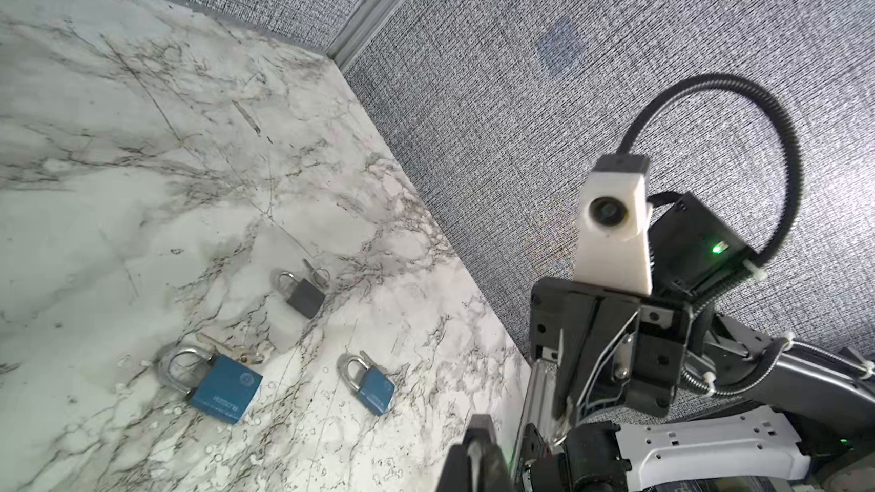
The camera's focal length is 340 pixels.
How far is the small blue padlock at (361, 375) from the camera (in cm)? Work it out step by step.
Physical span ≈ 6.6 cm
Edge pixels: (345, 357), (389, 406)
Apparent span = √((389 − 345)² + (406 − 357)²) = 66 px
Distance from the camera = focal length × physical span ÷ apparent span = 340 × 6.6 ÷ 66 = 34.0 cm
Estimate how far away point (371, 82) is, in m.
0.719
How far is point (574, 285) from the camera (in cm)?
24.1
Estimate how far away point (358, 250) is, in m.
0.459
